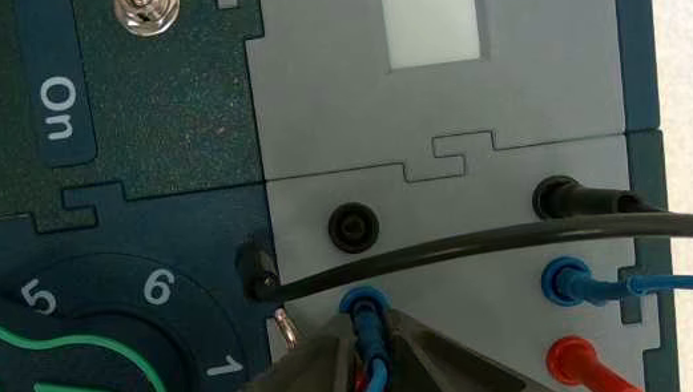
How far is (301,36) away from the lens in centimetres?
15.0

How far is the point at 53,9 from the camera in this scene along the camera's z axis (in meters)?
0.14

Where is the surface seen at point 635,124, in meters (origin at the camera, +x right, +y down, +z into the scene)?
(0.078, -0.019, 0.156)

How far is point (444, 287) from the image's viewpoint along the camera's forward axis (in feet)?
0.51

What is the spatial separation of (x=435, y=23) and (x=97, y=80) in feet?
0.29

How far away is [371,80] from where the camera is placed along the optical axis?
0.497ft

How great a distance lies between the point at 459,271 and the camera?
0.15m

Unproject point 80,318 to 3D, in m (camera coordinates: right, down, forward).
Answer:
(-0.071, 0.033, 0.146)

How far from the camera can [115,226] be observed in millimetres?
148

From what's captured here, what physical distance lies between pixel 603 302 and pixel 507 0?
0.267 ft

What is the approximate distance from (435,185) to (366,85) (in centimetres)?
3.2

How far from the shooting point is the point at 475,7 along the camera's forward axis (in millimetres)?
153

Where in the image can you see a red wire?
[592,374]

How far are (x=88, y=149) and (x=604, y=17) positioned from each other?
0.461 ft

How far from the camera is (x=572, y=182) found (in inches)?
5.96

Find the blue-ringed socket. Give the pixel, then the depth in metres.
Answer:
(363, 302), 0.151 metres

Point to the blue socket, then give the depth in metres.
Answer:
(569, 282), 0.149 metres

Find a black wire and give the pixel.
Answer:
(572, 229)

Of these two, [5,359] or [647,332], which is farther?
[647,332]

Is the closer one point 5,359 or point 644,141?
point 5,359
